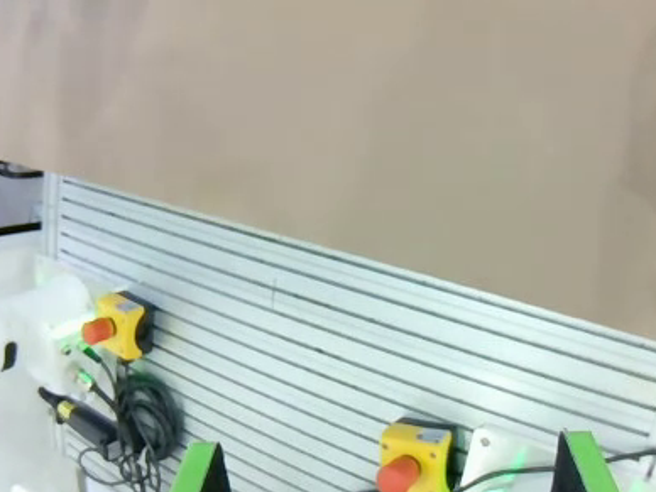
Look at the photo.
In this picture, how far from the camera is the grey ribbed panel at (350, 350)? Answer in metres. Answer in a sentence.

From where the picture was taken, the grey ribbed panel at (350, 350) is about 0.722 metres away.

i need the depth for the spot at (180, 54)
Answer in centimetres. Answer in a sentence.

The camera is separated from the spot at (180, 54) by 62.0 centimetres.

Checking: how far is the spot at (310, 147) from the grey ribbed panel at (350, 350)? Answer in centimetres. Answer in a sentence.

distance from the spot at (310, 147) to the grey ribbed panel at (350, 350) is roughly 27.6 centimetres

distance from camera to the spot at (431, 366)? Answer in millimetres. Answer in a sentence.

Relative to the camera, the spot at (431, 366) sits at a depth of 667 millimetres.

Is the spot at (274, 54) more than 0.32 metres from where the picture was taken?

Yes

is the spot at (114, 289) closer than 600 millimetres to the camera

No

